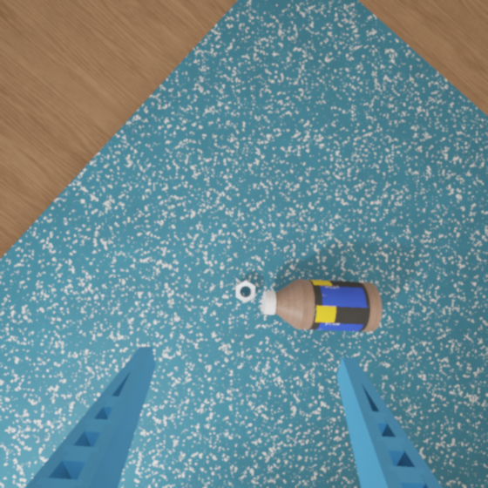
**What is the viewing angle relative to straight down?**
approx. 5 deg

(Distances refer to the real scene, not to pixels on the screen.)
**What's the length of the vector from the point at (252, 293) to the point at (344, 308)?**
approx. 12.0cm

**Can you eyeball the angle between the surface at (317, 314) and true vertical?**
approx. 77 deg

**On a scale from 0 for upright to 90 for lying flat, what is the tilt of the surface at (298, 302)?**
approx. 55 deg

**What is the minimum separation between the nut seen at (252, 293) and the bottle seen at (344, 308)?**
approx. 1.1cm

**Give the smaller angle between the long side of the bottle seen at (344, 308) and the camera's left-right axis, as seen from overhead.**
approx. 3 deg

